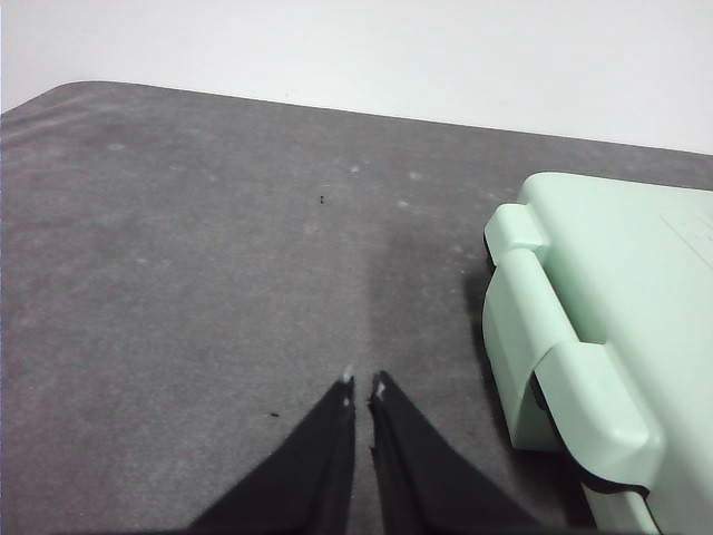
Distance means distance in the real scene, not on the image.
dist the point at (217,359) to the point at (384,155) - 0.353 m
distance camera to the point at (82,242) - 0.363 m
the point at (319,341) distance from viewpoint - 0.307 m
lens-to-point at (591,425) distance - 0.180 m
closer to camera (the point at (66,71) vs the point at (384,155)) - the point at (384,155)
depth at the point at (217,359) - 0.285 m
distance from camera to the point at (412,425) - 0.092 m
